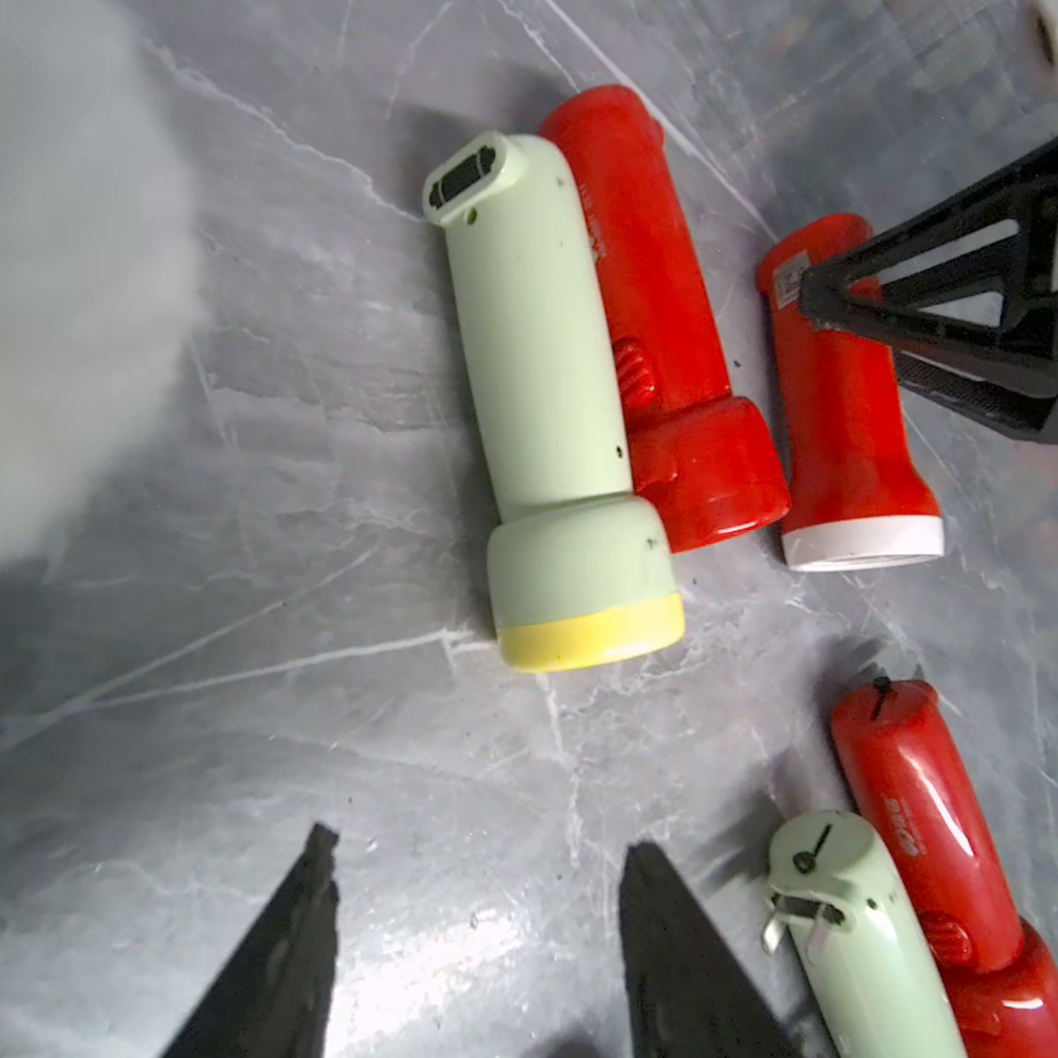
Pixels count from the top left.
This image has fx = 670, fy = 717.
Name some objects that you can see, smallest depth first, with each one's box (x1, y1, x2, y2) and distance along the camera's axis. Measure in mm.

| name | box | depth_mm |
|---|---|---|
| pale green flashlight | [423, 132, 684, 672] | 146 |
| red flashlight | [540, 85, 789, 553] | 169 |
| red flashlight | [757, 214, 944, 571] | 214 |

